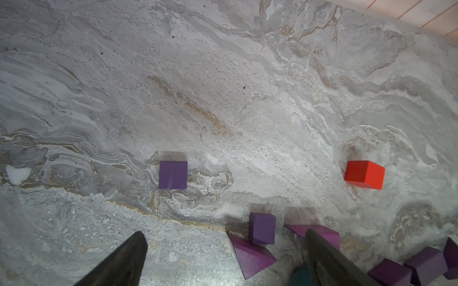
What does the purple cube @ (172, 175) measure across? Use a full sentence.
The span of the purple cube @ (172, 175) from edge to edge is 3.0 cm.

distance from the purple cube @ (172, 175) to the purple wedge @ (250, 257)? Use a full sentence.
Going straight from the purple cube @ (172, 175) to the purple wedge @ (250, 257) covers 11.7 cm.

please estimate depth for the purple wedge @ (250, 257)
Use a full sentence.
From the lens, the purple wedge @ (250, 257) is about 16.9 cm away.

